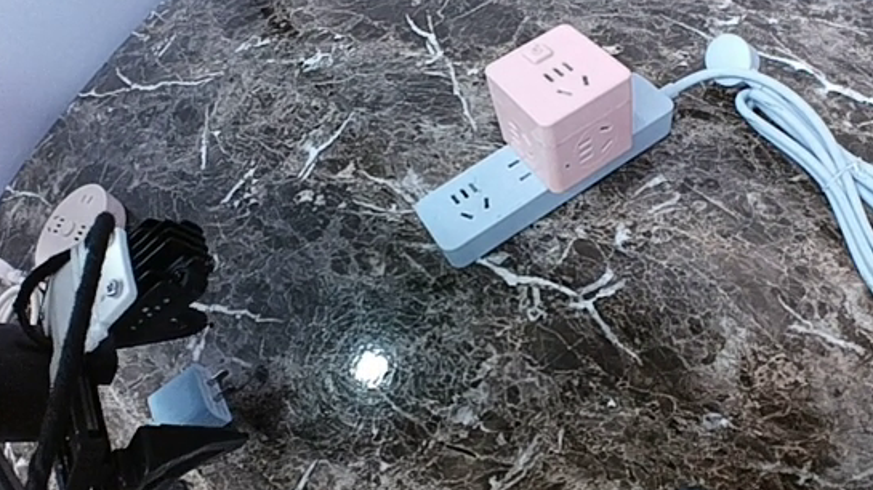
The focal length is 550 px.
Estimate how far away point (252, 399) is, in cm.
32.4
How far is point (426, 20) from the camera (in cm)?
46.8
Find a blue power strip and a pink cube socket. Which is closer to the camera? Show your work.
Blue power strip: pixel (498, 197), depth ~ 31.6 cm
Pink cube socket: pixel (559, 90), depth ~ 26.6 cm
Compare the depths: 26.6 < 31.6
Closer to the camera: pink cube socket
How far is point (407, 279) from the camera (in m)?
0.337
